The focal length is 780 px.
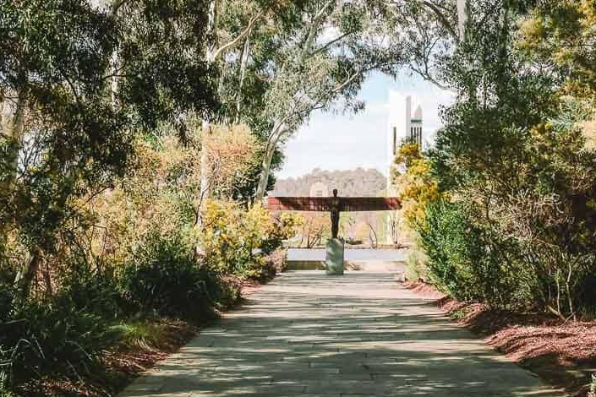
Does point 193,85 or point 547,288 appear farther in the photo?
point 547,288

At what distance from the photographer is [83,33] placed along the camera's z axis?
21.7ft

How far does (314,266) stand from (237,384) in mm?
18486

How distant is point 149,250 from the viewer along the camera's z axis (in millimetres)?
12109

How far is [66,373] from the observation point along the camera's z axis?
6415mm

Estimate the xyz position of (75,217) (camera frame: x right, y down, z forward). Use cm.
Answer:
(-221, 19, 793)

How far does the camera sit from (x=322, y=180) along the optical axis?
247 ft

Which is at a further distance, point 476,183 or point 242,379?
point 476,183

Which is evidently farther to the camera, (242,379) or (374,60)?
(374,60)

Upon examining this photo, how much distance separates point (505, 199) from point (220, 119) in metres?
3.96

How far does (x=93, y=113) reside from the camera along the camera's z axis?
729cm

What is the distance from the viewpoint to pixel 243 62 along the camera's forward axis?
23.8 meters

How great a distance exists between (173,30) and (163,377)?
3.36 metres

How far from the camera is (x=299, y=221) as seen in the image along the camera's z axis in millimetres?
23291

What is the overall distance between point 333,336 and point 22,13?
5.99 metres

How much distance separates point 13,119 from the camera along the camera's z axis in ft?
30.1

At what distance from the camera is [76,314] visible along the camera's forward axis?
6.97 meters

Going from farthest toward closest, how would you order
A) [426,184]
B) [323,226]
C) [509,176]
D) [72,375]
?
[323,226] > [426,184] > [509,176] > [72,375]

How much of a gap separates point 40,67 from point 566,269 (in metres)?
6.84

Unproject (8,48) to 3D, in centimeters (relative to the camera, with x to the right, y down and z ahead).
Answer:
(-231, -120, 636)

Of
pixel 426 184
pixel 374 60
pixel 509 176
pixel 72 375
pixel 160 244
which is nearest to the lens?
pixel 72 375

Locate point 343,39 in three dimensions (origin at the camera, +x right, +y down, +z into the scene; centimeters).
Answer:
(152, -529, 2587)

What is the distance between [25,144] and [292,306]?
23.2ft
